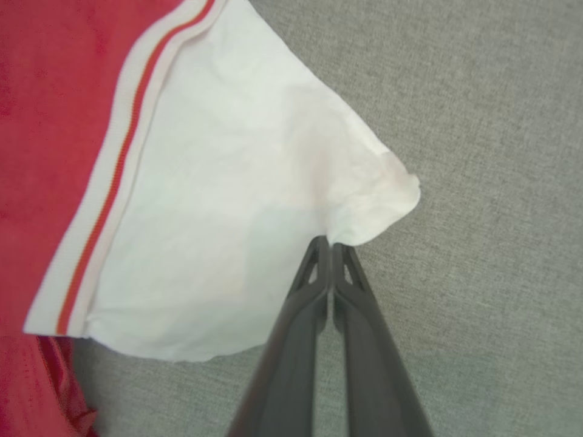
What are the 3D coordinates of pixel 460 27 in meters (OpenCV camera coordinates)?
(0.074, -0.085, 0.124)

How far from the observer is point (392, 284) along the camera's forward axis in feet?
0.40

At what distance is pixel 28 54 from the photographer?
13.3 cm

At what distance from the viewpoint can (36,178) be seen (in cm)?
13.2

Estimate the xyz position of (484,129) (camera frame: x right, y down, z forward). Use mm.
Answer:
(83, -39, 122)

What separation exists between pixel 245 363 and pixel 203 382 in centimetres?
1.9

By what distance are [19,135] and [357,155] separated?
0.471ft

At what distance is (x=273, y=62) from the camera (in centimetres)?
12.8

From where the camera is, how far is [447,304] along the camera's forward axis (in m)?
0.12

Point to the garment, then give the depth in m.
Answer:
(204,182), 0.129 m

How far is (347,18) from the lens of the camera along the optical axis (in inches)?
4.95

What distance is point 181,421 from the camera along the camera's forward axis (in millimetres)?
132

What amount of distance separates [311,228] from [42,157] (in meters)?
0.12

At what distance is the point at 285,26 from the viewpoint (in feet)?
0.42

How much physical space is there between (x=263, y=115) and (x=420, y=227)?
82 mm
